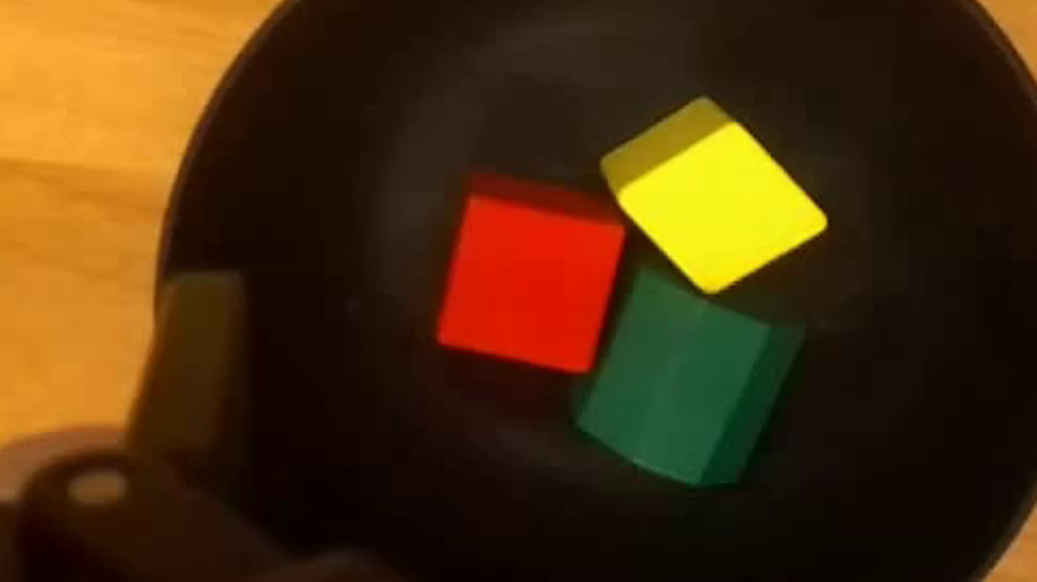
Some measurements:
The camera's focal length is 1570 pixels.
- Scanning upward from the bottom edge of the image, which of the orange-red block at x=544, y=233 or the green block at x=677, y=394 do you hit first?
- the green block
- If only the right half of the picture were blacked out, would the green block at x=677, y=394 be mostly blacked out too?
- yes
